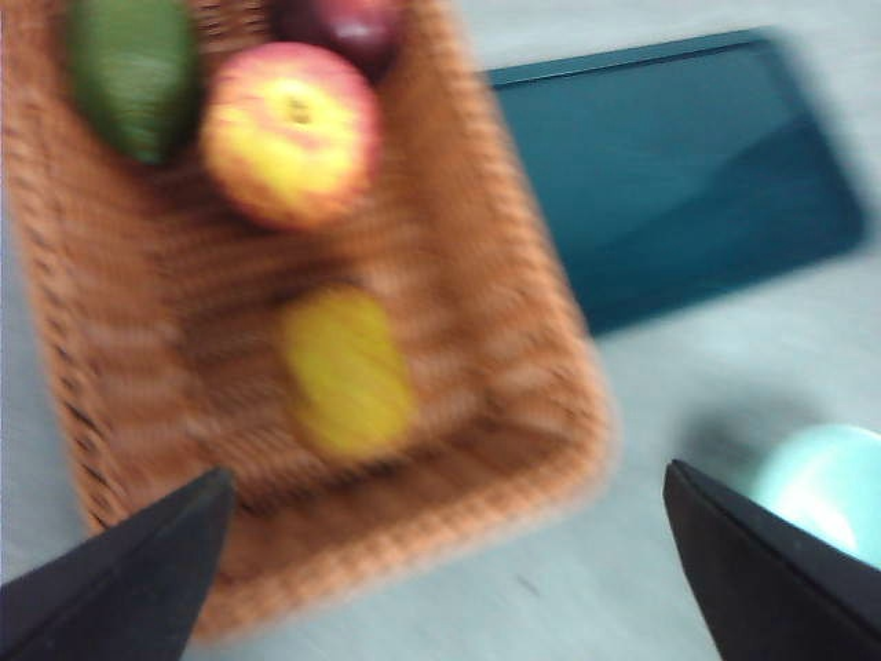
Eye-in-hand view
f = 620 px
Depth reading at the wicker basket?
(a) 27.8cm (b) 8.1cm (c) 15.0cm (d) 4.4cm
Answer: (a) 27.8cm
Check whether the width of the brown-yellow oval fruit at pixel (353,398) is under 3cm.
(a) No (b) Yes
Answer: (a) No
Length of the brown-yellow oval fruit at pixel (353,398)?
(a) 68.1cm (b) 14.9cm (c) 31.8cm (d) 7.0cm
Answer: (d) 7.0cm
